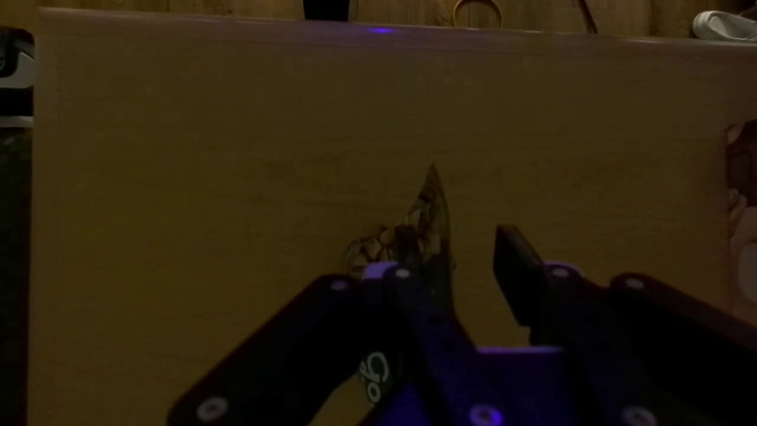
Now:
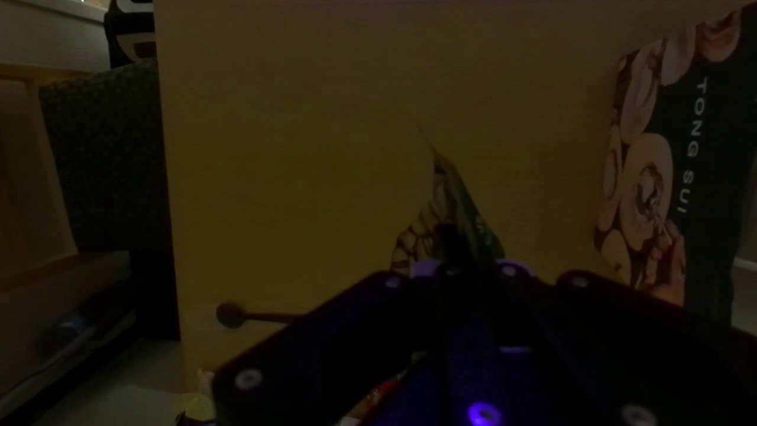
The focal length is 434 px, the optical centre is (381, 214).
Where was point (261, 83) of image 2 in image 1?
[238, 157]
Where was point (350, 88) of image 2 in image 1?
[388, 165]
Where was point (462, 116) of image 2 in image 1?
[550, 203]
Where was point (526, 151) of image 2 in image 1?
[636, 247]
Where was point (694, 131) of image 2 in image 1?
out of view
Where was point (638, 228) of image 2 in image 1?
out of view
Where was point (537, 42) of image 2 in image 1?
[632, 108]
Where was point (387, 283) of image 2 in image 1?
on the gripper
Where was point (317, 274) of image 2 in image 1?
out of view
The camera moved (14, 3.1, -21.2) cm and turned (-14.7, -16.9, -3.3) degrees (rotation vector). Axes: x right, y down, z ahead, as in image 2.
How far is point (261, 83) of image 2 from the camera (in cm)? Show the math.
In image 1: (238, 157)
Lens distortion: small
Corrected for the turn = (238, 157) rotated by (14.7, 16.9, 3.3) degrees = (373, 38)
Parallax in x = 373 - 261 = 112 px
Pixels from centre = 373 - 381 = -8 px
Depth = (focal length * move right - pixels from centre * move ahead) / parallax = (434 * 14 - (-8) * (-21.2)) / 112 = (6076 - 169.6) / 112 = 5906.4 / 112 = 52.7 cm
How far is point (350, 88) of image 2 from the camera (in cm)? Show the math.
In image 1: (388, 165)
Lens distortion: small
Corrected for the turn = (388, 165) rotated by (14.7, 16.9, 3.3) degrees = (533, 44)
Parallax in x = 533 - 350 = 183 px
Pixels from centre = 533 - 381 = 152 px
Depth = (focal length * move right - pixels from centre * move ahead) / parallax = (434 * 14 - 152 * (-21.2)) / 183 = (6076 - (-3222.4)) / 183 = 9298.4 / 183 = 50.8 cm
